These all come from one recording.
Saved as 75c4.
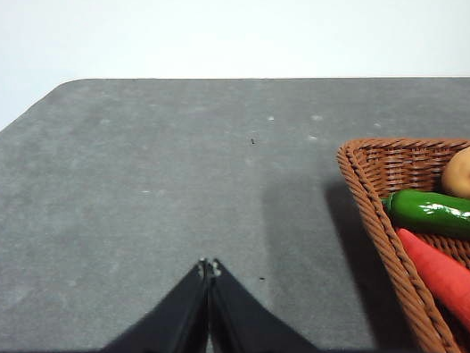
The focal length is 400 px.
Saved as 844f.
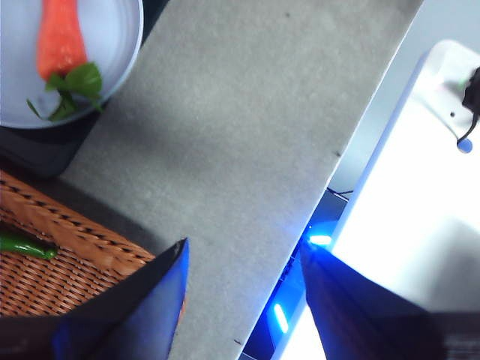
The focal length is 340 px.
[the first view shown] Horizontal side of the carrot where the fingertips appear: left
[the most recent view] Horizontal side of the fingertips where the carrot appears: left
